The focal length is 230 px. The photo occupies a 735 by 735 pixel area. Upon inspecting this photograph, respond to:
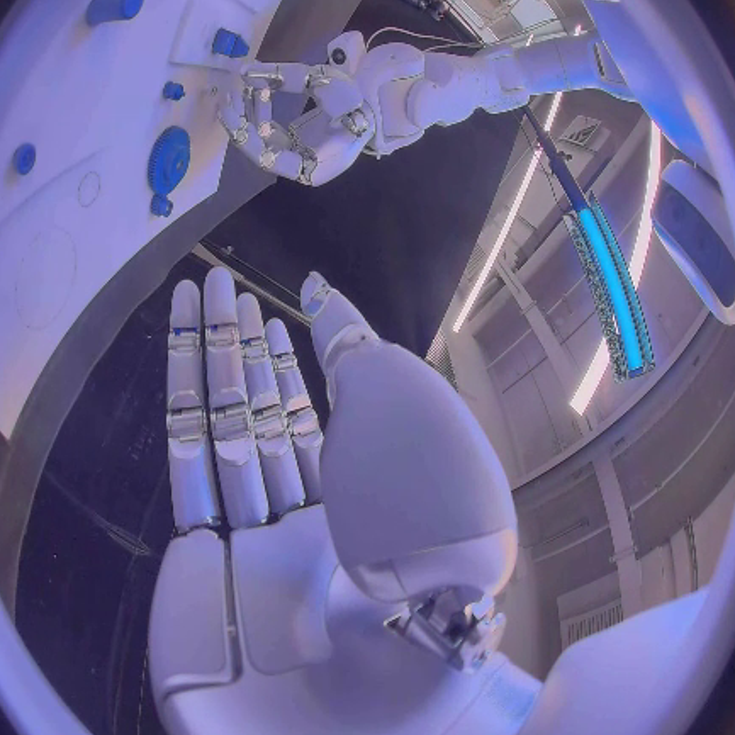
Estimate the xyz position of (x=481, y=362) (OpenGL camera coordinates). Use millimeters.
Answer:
(1453, 50, -2745)

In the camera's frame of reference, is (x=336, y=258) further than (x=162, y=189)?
Yes

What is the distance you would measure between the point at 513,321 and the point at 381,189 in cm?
245.2

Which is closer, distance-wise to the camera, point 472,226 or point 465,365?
point 472,226

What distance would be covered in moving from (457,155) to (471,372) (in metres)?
1.771

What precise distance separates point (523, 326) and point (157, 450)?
10.957 feet

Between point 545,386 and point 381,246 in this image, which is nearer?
point 381,246

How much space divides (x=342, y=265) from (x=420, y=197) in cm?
52.3

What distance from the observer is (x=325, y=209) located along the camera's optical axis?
1.021 metres

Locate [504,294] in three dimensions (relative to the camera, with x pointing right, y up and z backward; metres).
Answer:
(1.920, 0.801, -2.829)

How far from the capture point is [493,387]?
260.0cm

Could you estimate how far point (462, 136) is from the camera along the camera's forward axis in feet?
3.312

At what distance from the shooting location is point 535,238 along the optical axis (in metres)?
2.621

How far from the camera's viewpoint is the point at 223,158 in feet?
0.821

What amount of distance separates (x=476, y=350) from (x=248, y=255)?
107.21 inches

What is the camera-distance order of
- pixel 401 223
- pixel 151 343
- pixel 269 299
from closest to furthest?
pixel 151 343
pixel 269 299
pixel 401 223

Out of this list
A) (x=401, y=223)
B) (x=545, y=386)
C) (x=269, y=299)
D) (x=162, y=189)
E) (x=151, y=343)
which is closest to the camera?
(x=162, y=189)

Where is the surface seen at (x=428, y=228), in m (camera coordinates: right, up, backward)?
(0.348, 0.617, -1.170)

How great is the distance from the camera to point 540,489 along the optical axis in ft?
4.956

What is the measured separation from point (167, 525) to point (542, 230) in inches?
164.63

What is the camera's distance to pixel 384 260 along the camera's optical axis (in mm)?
1190

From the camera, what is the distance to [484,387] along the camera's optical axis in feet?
7.930

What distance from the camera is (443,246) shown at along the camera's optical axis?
4.018ft
